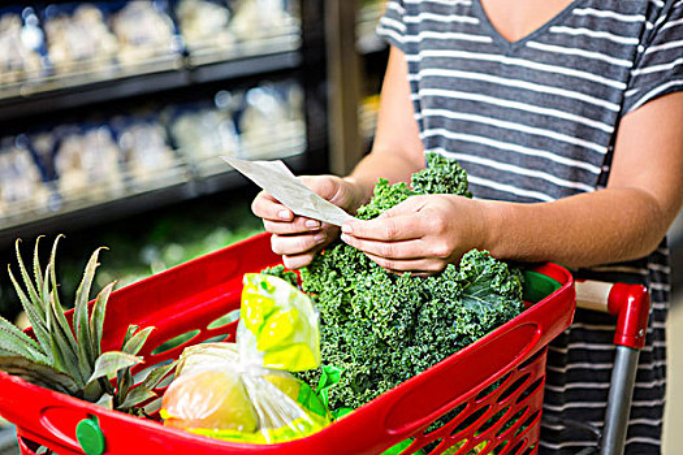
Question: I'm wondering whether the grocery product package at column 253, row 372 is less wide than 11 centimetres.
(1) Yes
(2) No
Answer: (2)

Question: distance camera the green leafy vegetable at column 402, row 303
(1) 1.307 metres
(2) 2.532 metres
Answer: (1)

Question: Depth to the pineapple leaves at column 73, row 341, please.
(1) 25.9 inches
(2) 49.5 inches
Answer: (2)

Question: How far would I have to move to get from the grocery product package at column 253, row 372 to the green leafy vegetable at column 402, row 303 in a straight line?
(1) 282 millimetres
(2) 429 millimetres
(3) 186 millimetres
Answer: (3)

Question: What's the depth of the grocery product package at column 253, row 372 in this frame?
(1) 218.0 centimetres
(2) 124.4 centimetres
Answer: (2)

